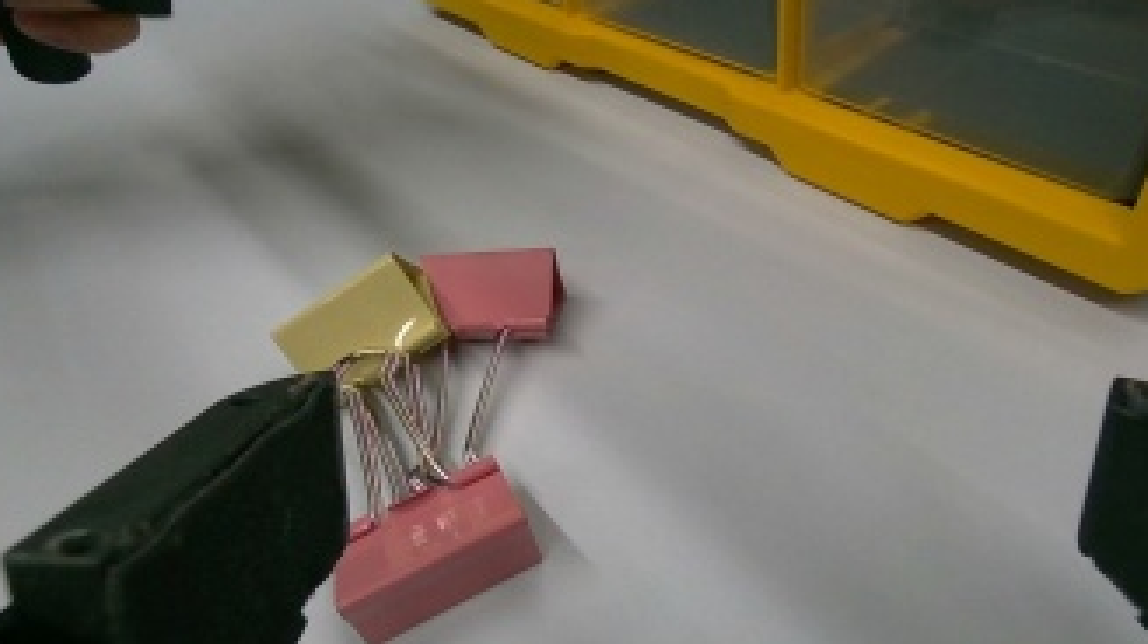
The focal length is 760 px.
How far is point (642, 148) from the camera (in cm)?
29.5
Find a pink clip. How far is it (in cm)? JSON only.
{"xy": [449, 540], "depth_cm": 16.4}
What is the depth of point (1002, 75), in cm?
20.9
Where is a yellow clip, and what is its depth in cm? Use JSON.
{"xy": [376, 313], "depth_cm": 20.9}
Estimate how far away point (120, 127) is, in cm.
37.3
